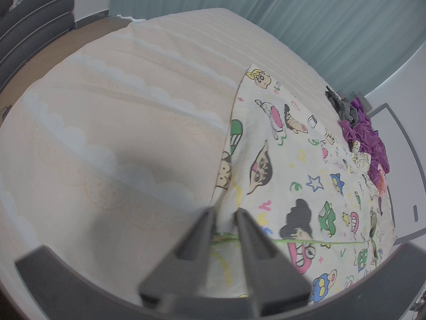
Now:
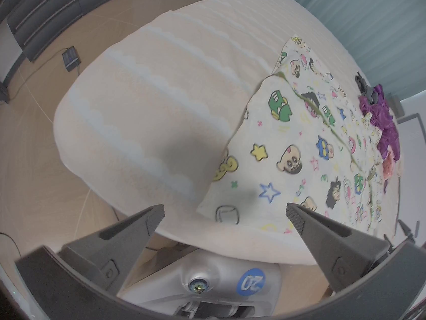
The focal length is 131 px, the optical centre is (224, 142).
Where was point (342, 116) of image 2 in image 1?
[341, 191]
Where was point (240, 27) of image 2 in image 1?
[132, 85]
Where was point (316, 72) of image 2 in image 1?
[298, 133]
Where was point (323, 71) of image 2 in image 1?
[304, 119]
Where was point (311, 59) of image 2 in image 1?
[285, 108]
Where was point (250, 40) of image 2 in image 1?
[148, 121]
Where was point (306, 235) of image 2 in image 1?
on the gripper
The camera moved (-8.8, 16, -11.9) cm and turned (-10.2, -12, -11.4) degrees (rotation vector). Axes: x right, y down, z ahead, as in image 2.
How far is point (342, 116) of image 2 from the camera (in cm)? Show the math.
Match in image 1: (341, 191)
Lens distortion: too large to triangulate
Depth ≈ 25.9 cm
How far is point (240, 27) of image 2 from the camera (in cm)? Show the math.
Match in image 1: (132, 85)
Lens distortion: too large to triangulate
Depth ≈ 22.7 cm
